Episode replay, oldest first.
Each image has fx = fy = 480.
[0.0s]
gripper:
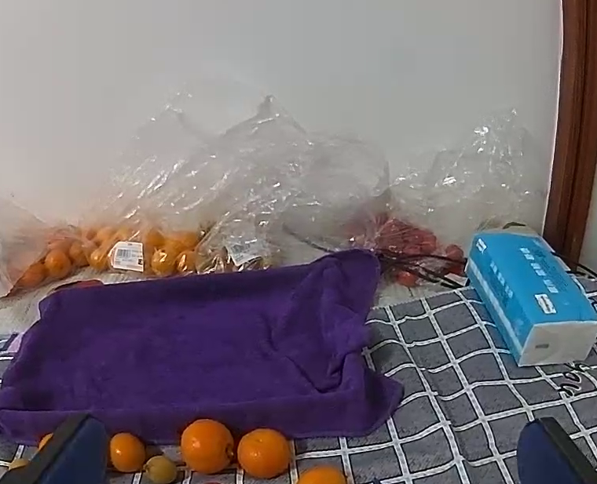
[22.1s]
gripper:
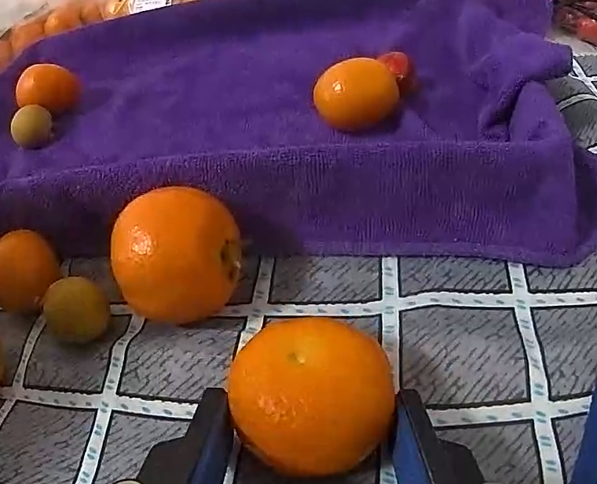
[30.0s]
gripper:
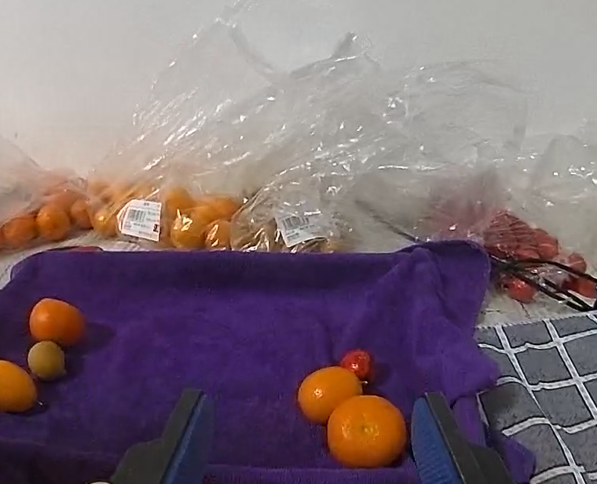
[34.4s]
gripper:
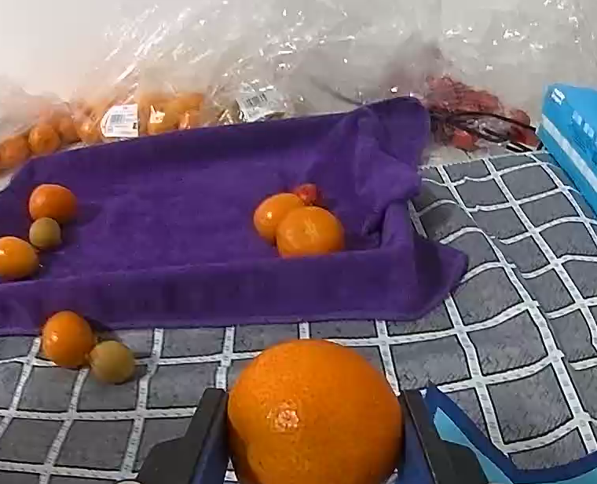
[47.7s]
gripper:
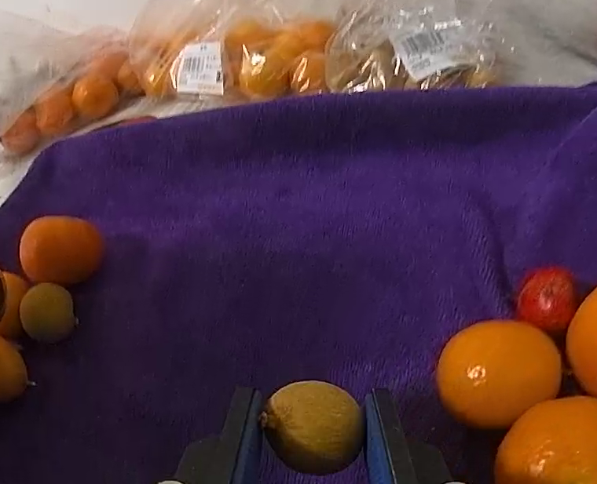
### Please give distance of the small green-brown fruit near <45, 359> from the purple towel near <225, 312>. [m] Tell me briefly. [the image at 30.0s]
0.139 m or so.

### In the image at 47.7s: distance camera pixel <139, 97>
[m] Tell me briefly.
Close to 0.390 m.

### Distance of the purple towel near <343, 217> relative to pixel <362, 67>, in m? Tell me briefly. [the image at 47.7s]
Estimated: 0.110 m.

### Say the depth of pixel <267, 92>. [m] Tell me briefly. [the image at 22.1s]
About 0.248 m from the camera.

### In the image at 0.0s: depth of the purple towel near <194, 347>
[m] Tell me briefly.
Close to 0.480 m.

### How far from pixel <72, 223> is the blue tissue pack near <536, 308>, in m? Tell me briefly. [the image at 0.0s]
It's about 0.651 m.

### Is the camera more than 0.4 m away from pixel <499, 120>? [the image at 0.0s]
Yes.

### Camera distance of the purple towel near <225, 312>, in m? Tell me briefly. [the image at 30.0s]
That's 0.362 m.

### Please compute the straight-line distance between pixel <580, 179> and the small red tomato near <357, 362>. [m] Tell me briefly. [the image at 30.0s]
About 0.311 m, straight-line.

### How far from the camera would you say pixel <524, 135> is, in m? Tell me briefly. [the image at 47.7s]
Looks like 0.199 m.

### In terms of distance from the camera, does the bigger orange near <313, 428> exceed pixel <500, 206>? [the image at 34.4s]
No.

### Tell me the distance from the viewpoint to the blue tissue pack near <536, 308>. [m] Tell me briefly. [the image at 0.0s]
Somewhere near 0.401 m.

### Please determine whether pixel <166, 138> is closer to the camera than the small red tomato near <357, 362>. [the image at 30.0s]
No.

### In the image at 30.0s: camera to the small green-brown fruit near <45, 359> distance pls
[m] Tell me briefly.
About 0.281 m.

